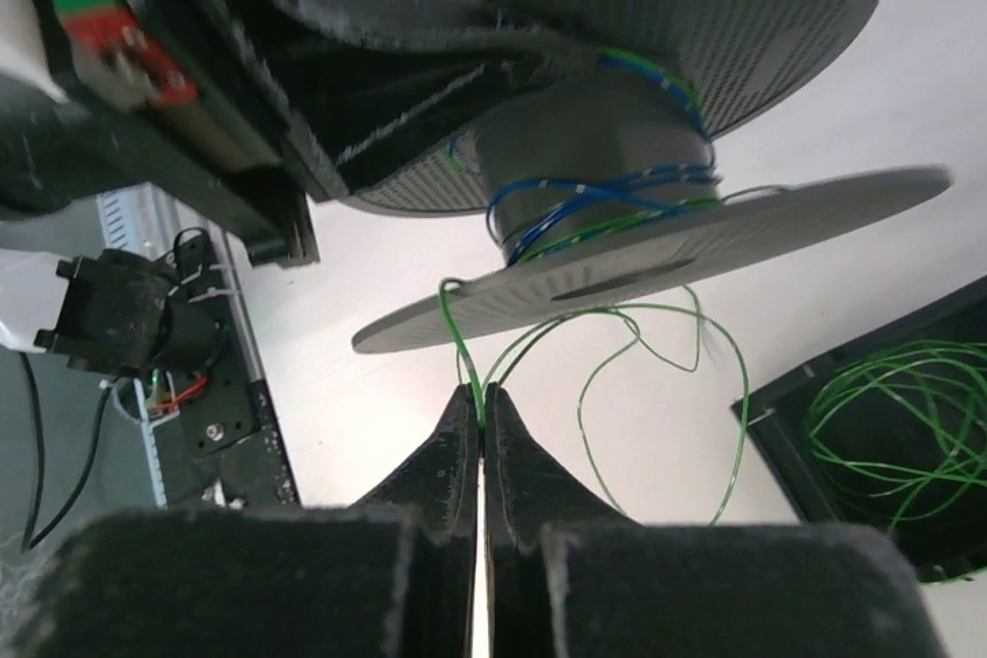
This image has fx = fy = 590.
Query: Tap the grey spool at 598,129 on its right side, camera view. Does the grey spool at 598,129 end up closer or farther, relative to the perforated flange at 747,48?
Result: farther
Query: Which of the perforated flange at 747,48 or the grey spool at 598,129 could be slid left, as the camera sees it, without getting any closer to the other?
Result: the grey spool
